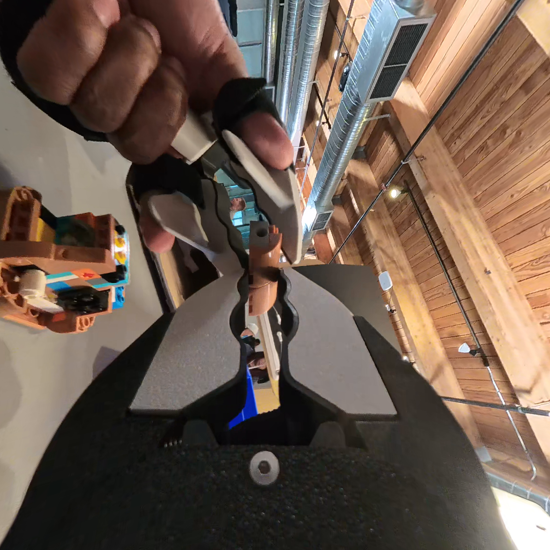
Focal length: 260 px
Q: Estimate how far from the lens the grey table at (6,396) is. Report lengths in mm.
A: 107mm
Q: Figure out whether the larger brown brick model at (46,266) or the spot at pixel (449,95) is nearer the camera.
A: the larger brown brick model at (46,266)
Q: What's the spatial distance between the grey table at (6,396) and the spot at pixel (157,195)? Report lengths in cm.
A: 11.7cm
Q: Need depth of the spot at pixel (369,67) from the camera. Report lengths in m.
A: 2.582m
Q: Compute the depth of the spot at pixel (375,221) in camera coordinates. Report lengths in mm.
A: 4018mm
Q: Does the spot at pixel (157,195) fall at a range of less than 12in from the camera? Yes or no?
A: yes
